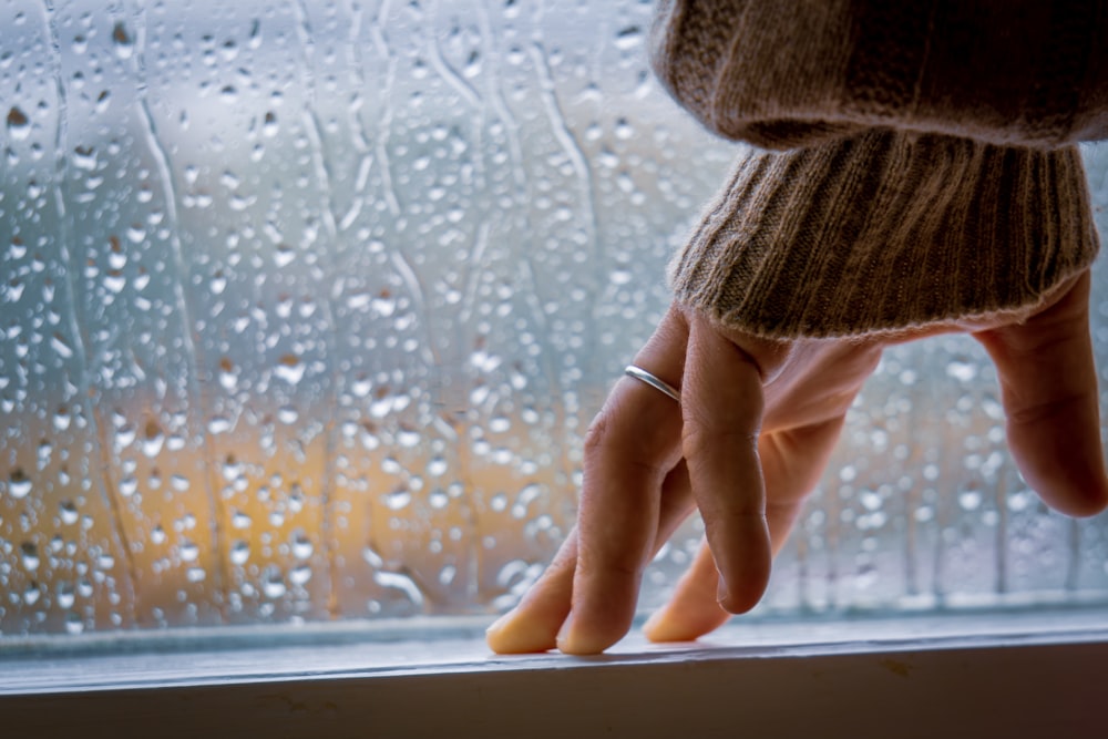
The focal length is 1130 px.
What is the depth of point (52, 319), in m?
0.316
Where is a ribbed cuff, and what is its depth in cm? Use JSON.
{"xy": [885, 236], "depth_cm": 25.0}
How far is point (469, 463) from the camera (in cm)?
32.8
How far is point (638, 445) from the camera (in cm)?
26.8
